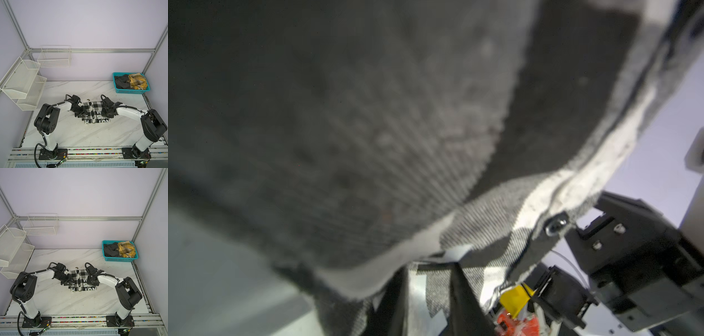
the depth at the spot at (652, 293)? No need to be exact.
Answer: About 132 mm.
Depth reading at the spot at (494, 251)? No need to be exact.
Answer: About 95 mm.
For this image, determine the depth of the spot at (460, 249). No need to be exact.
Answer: About 84 mm.
